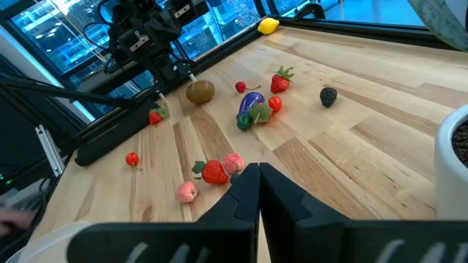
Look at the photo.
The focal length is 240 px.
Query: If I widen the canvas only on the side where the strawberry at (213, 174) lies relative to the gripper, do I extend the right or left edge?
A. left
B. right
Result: A
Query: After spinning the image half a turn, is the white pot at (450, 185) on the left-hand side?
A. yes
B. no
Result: A
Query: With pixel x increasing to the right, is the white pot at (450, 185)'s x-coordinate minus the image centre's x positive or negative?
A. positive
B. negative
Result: A
